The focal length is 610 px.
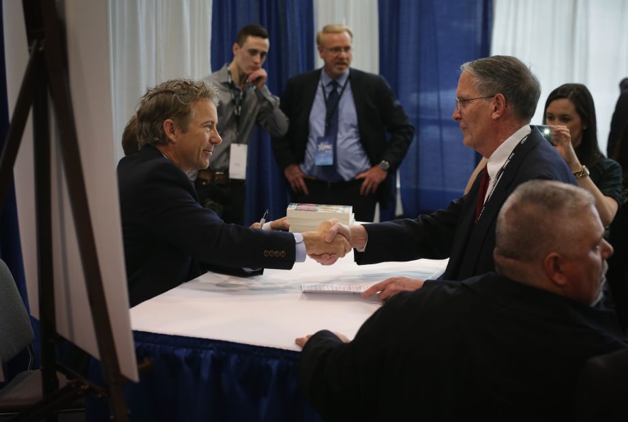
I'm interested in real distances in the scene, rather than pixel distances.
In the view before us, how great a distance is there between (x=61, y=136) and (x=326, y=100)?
3.57 meters

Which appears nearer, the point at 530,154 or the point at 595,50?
the point at 530,154

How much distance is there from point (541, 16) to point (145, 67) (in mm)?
3334

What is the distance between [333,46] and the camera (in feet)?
14.9

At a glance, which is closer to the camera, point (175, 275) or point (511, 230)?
point (511, 230)

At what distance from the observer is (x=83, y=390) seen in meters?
1.37

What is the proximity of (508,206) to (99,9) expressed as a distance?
915 mm

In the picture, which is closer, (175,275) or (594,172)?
(175,275)

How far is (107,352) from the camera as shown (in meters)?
1.22

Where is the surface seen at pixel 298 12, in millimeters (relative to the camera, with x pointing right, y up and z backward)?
(-137, 1728, -5355)

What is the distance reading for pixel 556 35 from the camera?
5.30 metres

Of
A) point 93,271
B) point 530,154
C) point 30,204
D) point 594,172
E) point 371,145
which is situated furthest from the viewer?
point 371,145

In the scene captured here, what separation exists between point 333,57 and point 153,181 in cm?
279

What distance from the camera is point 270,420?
1.65 meters

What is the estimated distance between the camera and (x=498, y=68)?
7.21 feet

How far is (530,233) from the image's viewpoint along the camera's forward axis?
125 cm

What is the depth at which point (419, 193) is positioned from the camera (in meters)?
5.41

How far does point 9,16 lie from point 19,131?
0.35 metres

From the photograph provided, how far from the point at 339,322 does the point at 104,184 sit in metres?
0.86

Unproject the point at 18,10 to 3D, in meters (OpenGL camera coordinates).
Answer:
(-0.64, 0.43, -1.33)

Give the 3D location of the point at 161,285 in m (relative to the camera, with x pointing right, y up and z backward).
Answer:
(-0.53, -0.26, -2.12)

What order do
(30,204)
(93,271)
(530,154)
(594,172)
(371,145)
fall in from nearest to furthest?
(93,271) → (30,204) → (530,154) → (594,172) → (371,145)

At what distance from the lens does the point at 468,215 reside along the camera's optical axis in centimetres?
218
